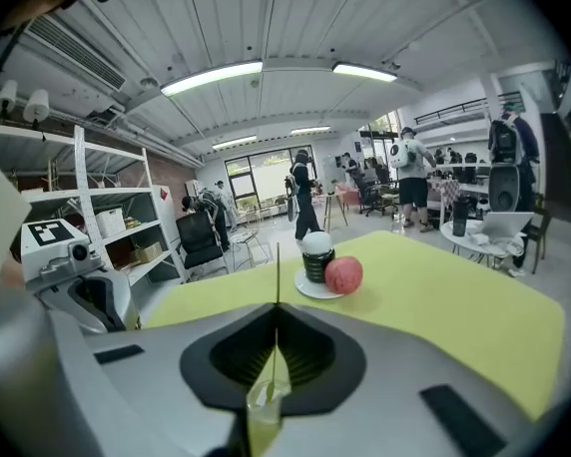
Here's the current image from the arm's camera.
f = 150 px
The image puts the surface at (316, 118) at a depth of 3.05 m.
The surface at (367, 206) and the surface at (373, 228) sit about 1.20 m from each other.
Compared with the surface at (367, 206), the surface at (249, 210) is farther from the lens by 0.65 m.
